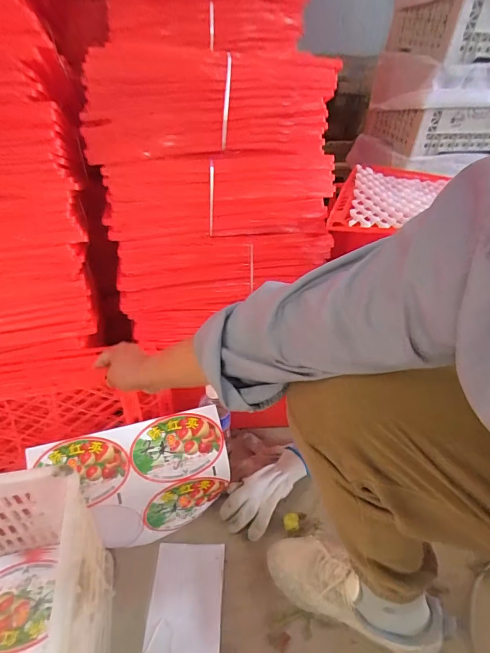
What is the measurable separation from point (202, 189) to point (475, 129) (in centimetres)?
100.4

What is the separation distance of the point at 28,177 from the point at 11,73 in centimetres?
14.1

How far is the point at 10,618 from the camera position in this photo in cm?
53.4

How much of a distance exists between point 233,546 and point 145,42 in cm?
90.1

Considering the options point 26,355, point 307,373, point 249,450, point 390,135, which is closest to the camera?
point 307,373

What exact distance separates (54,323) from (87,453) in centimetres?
24.9

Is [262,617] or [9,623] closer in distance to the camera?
[9,623]

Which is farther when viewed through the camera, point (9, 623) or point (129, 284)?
point (129, 284)

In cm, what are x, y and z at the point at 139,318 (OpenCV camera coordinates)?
(-21.3, -1.7, 75.9)

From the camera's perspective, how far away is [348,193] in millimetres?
859

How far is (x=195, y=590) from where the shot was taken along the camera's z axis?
0.638 metres

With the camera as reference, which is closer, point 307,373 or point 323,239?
point 307,373

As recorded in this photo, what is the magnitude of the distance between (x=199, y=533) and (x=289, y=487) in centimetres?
19.3

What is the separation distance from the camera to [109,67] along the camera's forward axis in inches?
23.21

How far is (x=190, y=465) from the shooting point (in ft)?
2.243

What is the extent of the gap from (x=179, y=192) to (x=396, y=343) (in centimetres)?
54.4

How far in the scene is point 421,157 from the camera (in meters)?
1.173

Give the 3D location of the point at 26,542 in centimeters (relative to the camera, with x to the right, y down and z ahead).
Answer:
(-35.2, 34.8, 60.7)

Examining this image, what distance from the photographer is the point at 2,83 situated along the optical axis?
54.7cm

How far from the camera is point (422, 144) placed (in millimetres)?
1147

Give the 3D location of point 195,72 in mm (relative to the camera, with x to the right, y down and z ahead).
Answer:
(-78, -402, 596)

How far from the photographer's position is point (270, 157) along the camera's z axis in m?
0.694

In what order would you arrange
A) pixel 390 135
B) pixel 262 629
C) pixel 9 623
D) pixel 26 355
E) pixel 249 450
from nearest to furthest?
pixel 9 623 → pixel 262 629 → pixel 26 355 → pixel 249 450 → pixel 390 135
